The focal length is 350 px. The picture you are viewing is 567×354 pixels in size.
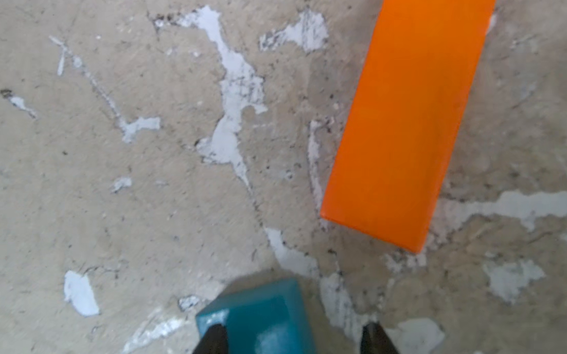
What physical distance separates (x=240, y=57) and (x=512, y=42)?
8.5 centimetres

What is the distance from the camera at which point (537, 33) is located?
9.8cm

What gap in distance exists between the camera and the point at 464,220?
0.103 m

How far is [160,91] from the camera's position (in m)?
0.124

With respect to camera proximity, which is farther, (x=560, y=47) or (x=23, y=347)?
(x=23, y=347)

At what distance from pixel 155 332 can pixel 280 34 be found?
4.10 inches

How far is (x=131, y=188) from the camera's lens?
0.126 metres

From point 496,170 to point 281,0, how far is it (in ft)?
0.277

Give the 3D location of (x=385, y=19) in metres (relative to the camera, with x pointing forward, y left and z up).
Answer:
(0.093, -0.029, 0.041)

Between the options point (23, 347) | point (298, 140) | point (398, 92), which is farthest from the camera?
point (23, 347)

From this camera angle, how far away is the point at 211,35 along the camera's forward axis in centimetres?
11.9

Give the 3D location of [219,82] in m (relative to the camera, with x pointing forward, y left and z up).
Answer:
(0.119, 0.022, 0.031)

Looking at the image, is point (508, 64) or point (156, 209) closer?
point (508, 64)

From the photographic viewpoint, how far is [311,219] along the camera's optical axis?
0.113 meters

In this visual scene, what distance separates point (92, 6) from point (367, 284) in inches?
5.36

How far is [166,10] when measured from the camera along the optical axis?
123mm

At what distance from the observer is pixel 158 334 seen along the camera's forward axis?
12.4cm

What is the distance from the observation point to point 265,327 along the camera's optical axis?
0.315ft

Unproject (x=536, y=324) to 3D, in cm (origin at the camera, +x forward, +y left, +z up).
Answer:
(10.0, -7.2, -3.8)

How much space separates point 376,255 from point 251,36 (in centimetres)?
7.9

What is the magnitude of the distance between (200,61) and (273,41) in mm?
27

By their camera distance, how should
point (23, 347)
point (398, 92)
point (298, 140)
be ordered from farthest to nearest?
1. point (23, 347)
2. point (298, 140)
3. point (398, 92)

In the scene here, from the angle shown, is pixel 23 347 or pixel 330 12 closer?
pixel 330 12
